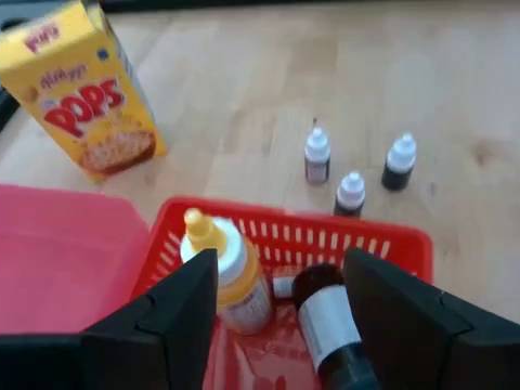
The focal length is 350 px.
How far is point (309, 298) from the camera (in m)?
0.186
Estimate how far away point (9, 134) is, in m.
0.370
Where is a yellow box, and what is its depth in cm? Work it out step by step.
Pixel: (64, 70)
Edge pixels: (32, 115), (131, 71)
Size in the image = √((131 − 32)² + (115 − 71)²) = 108 px
True size ≈ 7.5 cm
Distance = focal length × true size / size in the image = 350 × 7.5 / 108 = 24.3 cm
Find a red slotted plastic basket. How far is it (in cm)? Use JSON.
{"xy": [261, 361], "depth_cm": 20.6}
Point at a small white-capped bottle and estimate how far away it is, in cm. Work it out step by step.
Pixel: (401, 157)
Edge pixels: (387, 157), (413, 166)
Size in the image = √((413 − 387)² + (166 − 157)²) = 28 px
True size ≈ 1.7 cm
Distance = focal length × true size / size in the image = 350 × 1.7 / 28 = 21.2 cm
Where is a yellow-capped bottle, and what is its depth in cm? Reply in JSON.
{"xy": [245, 301], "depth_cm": 16.9}
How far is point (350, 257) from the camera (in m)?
0.101
